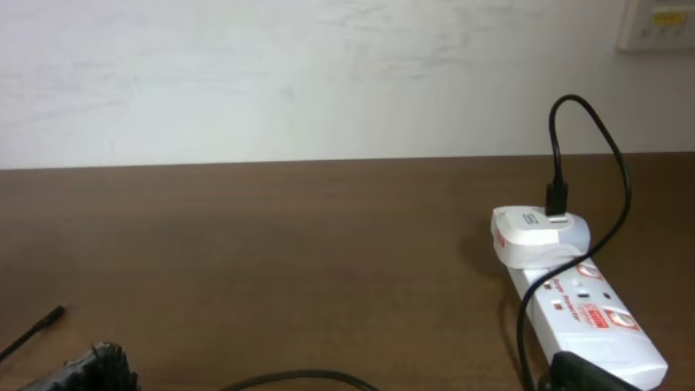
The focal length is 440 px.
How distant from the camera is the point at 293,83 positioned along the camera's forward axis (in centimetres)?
58.2

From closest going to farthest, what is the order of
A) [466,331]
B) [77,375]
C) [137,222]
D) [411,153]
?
[77,375]
[466,331]
[137,222]
[411,153]

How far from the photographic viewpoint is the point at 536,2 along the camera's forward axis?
0.533 meters

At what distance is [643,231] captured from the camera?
44.2 centimetres

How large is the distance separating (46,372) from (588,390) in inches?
14.15

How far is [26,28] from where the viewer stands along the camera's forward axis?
554 millimetres

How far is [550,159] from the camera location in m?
0.611

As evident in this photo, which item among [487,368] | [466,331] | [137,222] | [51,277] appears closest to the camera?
[487,368]

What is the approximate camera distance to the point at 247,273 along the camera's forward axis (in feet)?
1.324

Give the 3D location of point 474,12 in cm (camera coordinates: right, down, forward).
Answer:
(15.5, -22.3, 54.0)

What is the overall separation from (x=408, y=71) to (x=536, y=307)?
354 millimetres

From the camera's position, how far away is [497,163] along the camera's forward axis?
603 millimetres

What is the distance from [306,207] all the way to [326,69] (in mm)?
190

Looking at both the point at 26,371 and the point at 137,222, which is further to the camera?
the point at 137,222

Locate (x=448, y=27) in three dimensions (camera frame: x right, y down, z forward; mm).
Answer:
(126, -208, 548)

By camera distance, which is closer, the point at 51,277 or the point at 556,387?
the point at 556,387

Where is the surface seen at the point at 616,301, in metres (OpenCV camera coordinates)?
(0.198, 0.078, 0.318)

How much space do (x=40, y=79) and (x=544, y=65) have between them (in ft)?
2.195

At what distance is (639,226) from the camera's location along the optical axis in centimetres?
45.3

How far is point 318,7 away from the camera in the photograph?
0.539 m

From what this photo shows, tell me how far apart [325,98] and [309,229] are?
0.207 meters

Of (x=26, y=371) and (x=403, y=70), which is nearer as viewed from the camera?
(x=26, y=371)

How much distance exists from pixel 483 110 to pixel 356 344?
39.7 centimetres
